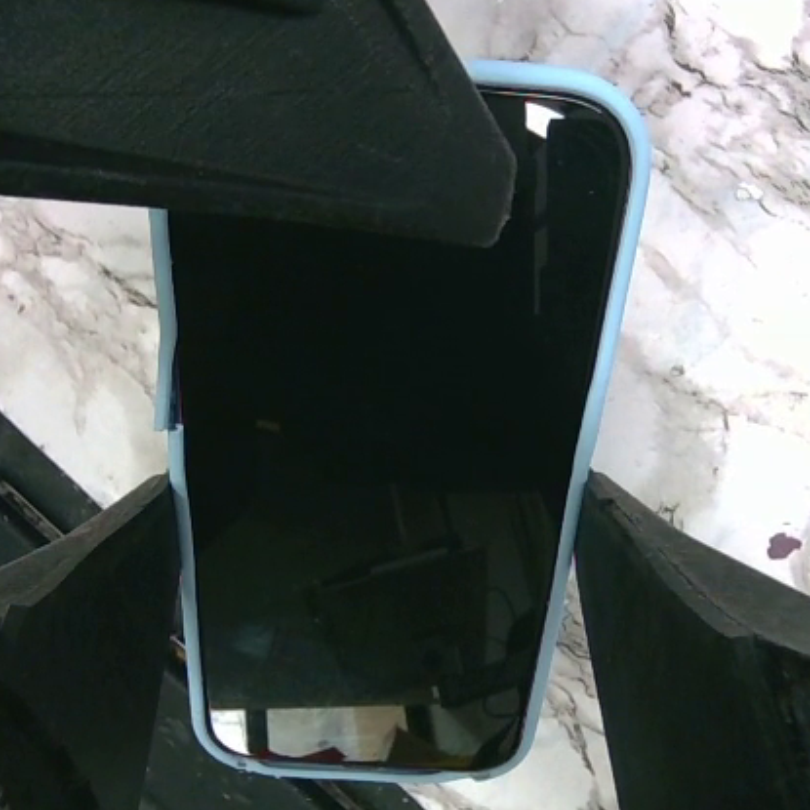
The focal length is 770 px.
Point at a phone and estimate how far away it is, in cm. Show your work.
Pixel: (381, 403)
Opposite edges: (161, 422), (598, 422)
Size in pixels = 598 - 161 = 437 px
Real size ≈ 7.4 cm
Depth = focal length · real size / size in pixels = 770 · 7.4 / 437 = 13.0 cm
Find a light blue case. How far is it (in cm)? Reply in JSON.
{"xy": [529, 77], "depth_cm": 10.7}
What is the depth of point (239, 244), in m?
0.12
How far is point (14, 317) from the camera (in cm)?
27.7
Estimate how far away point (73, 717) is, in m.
0.09
